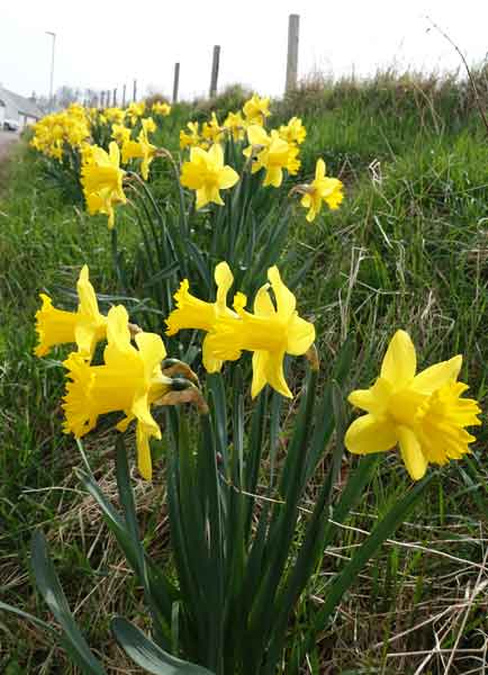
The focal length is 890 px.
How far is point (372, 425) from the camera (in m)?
0.539
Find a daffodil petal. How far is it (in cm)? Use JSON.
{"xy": [399, 360], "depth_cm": 53.6}
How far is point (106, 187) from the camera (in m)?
0.731
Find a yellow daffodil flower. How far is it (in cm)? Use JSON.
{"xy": [119, 386], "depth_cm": 53.7}
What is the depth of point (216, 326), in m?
0.548
